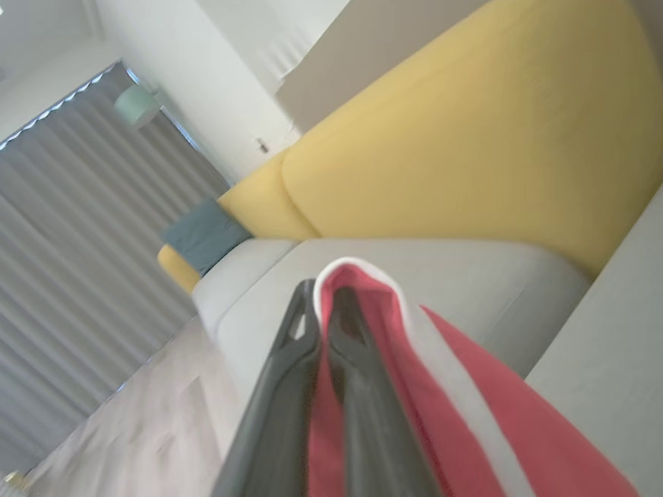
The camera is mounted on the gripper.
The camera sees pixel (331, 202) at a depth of 125 centimeters.
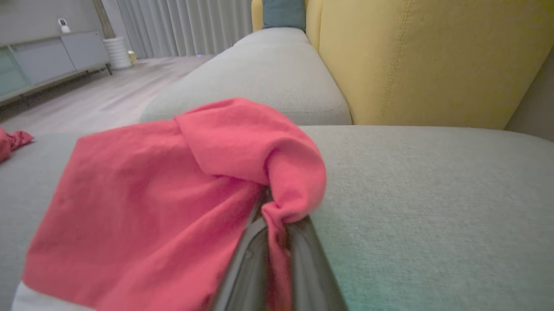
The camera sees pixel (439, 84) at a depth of 39 centimeters.
